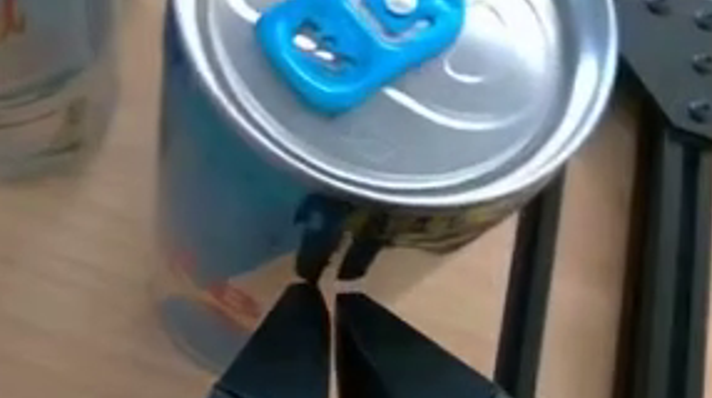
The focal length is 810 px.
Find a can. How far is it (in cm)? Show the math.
Location: (392, 36)
Opposite edges: (164, 88), (607, 104)
Apparent size = √((607 − 164)² + (104 − 88)²) = 443 px
Physical size ≈ 5.2 cm
Depth = focal length × physical size / apparent size = 810 × 5.2 / 443 = 9.5 cm
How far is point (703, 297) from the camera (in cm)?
25.9
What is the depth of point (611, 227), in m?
0.257
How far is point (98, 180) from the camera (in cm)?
22.6
